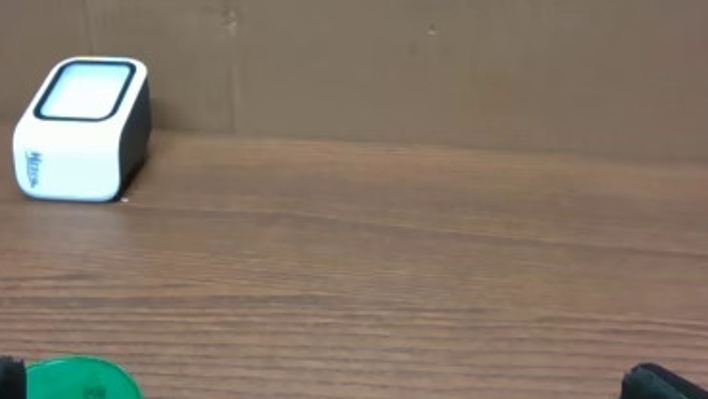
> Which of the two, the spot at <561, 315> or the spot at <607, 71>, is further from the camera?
Looks like the spot at <607, 71>.
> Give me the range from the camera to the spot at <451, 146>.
About 63.0 cm from the camera.
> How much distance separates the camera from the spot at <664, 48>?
Close to 56.9 cm.
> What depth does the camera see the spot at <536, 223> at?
Close to 50.1 cm.
